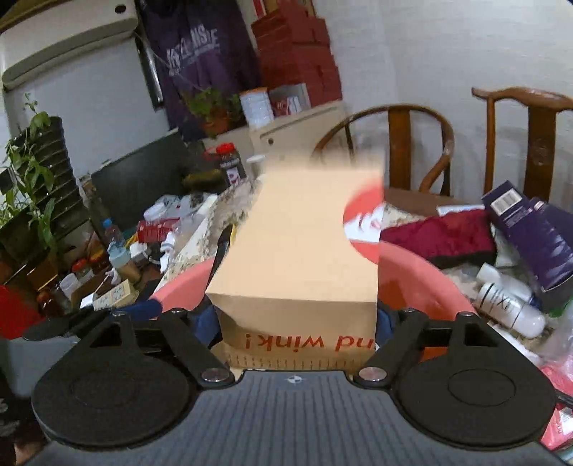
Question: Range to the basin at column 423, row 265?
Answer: 0.232 m

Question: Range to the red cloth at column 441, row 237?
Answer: 0.354 m

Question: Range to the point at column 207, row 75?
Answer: 1.335 m

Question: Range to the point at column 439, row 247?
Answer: 0.344 m

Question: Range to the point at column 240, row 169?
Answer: 0.767 m

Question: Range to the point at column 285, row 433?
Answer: 0.039 m

